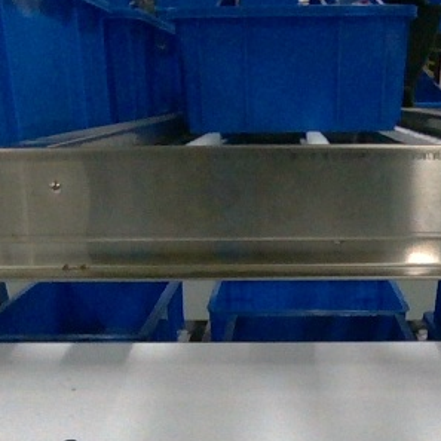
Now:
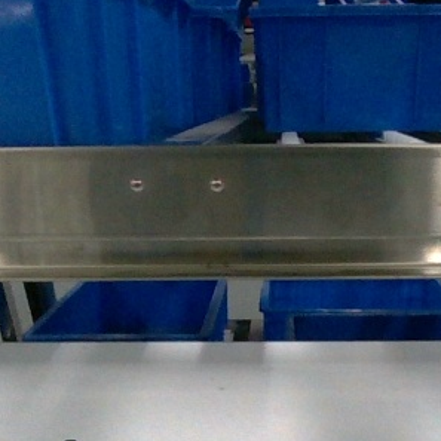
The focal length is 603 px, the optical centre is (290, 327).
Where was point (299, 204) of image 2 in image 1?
[139, 206]
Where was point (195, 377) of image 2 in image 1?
[53, 378]
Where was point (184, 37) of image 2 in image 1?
[92, 39]
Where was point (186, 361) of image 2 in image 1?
[50, 361]
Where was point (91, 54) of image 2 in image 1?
out of view
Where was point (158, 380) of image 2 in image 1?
[15, 381]
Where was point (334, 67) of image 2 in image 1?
[255, 68]
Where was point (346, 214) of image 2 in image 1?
[188, 216]
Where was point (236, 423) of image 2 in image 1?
[78, 423]
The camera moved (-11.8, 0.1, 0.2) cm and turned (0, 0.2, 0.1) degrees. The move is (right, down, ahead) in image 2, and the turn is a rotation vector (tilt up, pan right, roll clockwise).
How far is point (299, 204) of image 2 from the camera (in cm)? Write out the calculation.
Match in image 1: (139, 206)
Lens distortion: small
With the camera's turn undone = (139, 206) rotated by (0, -0.2, -0.1) degrees = (137, 206)
Parallax in x = 137 - 299 = -162 px
Pixels from centre = 137 - 290 = -153 px
Depth = (focal length * move right - pixels from centre * move ahead) / parallax = (603 * (-11.8) - (-153) * 0.2) / (-162) = (-7115.4 - (-30.6)) / (-162) = -7084.8 / (-162) = 43.7 cm
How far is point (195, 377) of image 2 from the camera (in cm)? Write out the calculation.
Match in image 1: (53, 378)
Lens distortion: small
With the camera's turn undone = (53, 378) rotated by (0, -0.2, -0.1) degrees = (51, 378)
Parallax in x = 51 - 195 = -144 px
Pixels from centre = 51 - 290 = -239 px
Depth = (focal length * move right - pixels from centre * move ahead) / parallax = (603 * (-11.8) - (-239) * 0.2) / (-144) = (-7115.4 - (-47.8)) / (-144) = -7067.6 / (-144) = 49.1 cm
